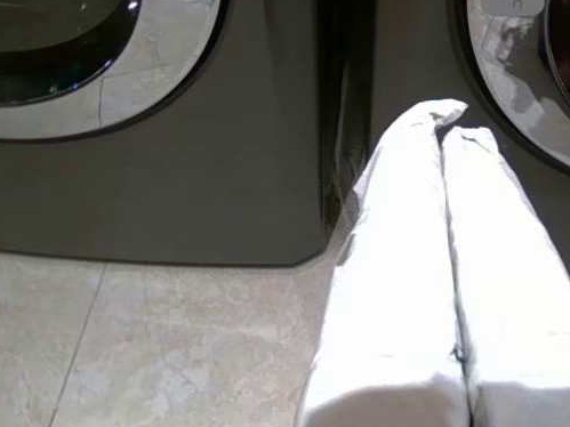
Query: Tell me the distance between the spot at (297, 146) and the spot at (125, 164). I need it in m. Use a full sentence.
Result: A straight line from the spot at (297, 146) to the spot at (125, 164) would be 0.205 metres long.
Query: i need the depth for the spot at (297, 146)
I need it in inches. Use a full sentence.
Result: In camera coordinates, the spot at (297, 146) has a depth of 33.6 inches.
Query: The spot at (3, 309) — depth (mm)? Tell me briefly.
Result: The spot at (3, 309) sits 1105 millimetres from the camera.
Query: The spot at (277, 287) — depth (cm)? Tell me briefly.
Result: The spot at (277, 287) sits 109.2 centimetres from the camera.
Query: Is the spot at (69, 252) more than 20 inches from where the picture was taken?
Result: yes
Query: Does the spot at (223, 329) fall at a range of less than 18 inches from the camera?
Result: no
